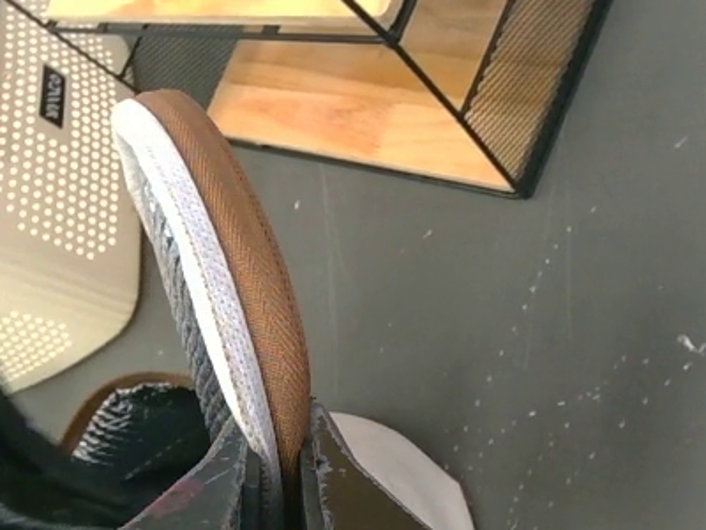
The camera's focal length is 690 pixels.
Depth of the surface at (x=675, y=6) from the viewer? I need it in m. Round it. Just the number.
0.40
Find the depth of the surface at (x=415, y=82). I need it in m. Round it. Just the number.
0.46
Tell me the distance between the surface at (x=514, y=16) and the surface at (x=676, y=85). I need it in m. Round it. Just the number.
0.10
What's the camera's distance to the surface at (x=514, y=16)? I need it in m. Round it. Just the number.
0.43
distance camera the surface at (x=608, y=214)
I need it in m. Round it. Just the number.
0.38
